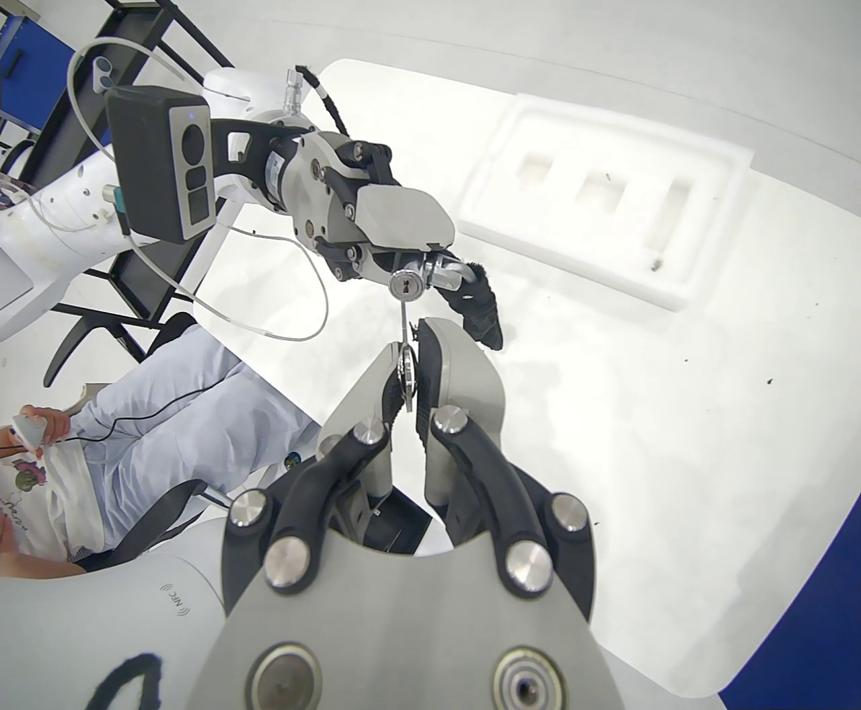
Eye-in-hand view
### For the white foam tray seen at [605, 194] to end up at the keyhole, does it shift right or left?
A. left
B. right
A

### The white foam tray seen at [605, 194] narrower than 10 centimetres?
A. Yes
B. No
B

### Would getting the white foam tray seen at [605, 194] to the keyhole involve moving it closer to the camera or farther from the camera?
A. farther
B. closer
B

